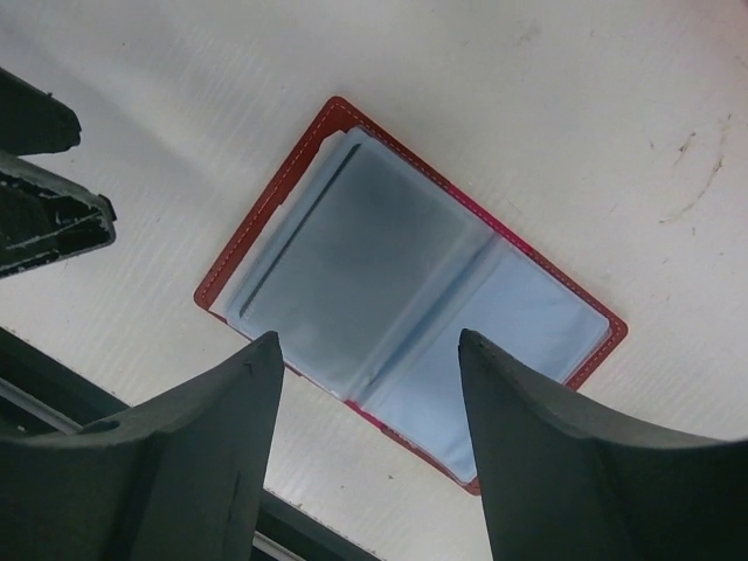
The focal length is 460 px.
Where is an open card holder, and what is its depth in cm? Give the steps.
Position in the image: (411, 305)
Endpoints: (344, 400), (483, 209)
Apparent span = √((483 − 344)² + (400 − 209)²) = 236 px
Actual span ≈ 9.8 cm
Depth = focal length × actual span ÷ apparent span = 460 × 9.8 ÷ 236 = 19.1 cm
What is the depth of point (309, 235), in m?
0.180
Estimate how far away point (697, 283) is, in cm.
19.4
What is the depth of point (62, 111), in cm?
14.1
